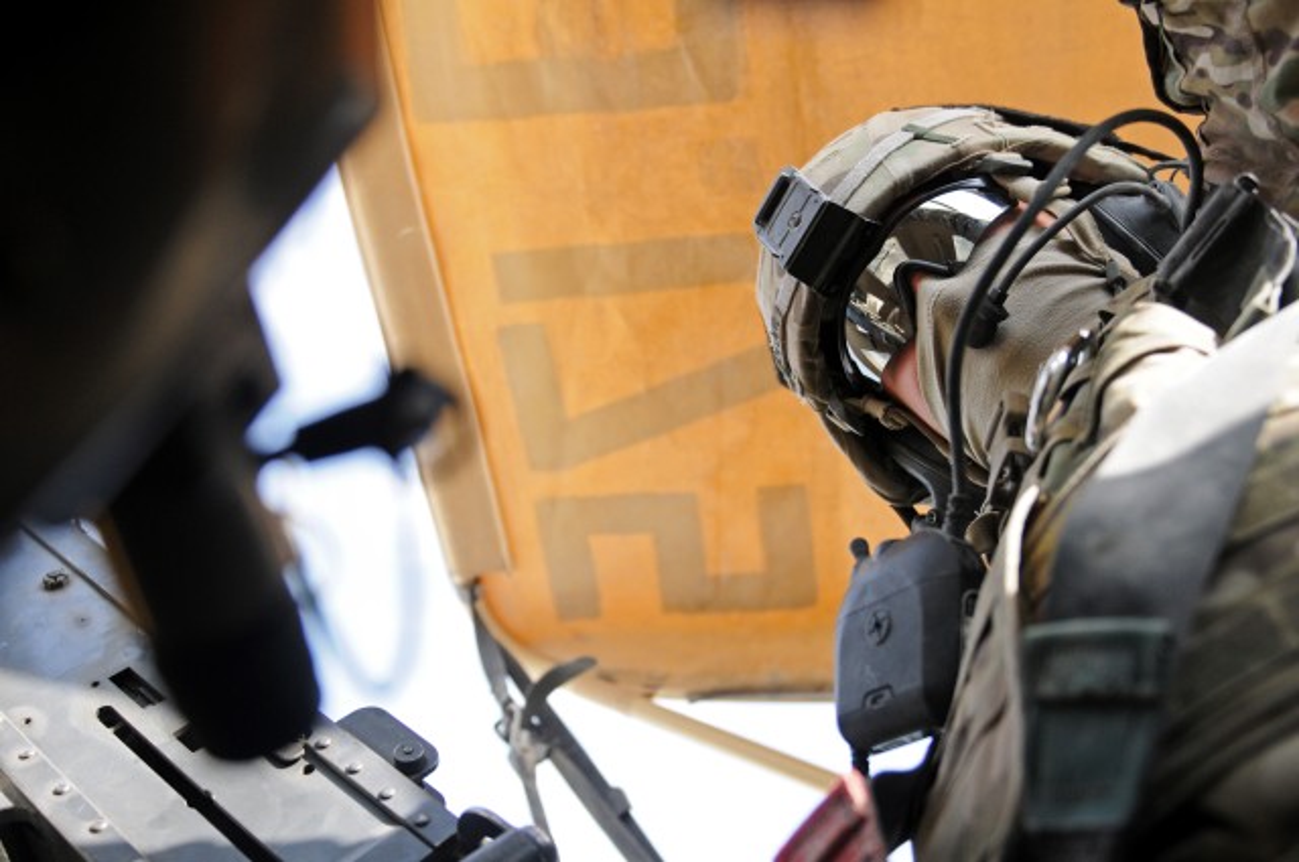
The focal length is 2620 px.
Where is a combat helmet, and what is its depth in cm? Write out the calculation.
Position in the image: (890, 238)
Opposite edges: (808, 404), (1003, 112)
Size in pixels = √((1003 − 808)² + (404 − 112)²) = 351 px
Real size ≈ 23.7 cm
Distance from the camera = focal length × real size ÷ size in pixels = 2620 × 23.7 ÷ 351 = 176.9 cm
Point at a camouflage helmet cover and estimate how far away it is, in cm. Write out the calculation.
Position in the image: (875, 193)
Opposite edges: (802, 400), (977, 108)
Size in pixels = √((977 − 802)² + (400 − 108)²) = 340 px
Real size ≈ 23.3 cm
Distance from the camera = focal length × real size ÷ size in pixels = 2620 × 23.3 ÷ 340 = 179.5 cm
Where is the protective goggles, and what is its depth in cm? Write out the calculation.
Position in the image: (873, 260)
Opposite edges: (806, 284), (1011, 205)
Size in pixels = √((1011 − 806)² + (284 − 205)²) = 220 px
Real size ≈ 14.8 cm
Distance from the camera = focal length × real size ÷ size in pixels = 2620 × 14.8 ÷ 220 = 176.3 cm
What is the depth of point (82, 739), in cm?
157.1
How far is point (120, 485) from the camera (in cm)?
119.9
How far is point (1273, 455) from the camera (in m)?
1.241
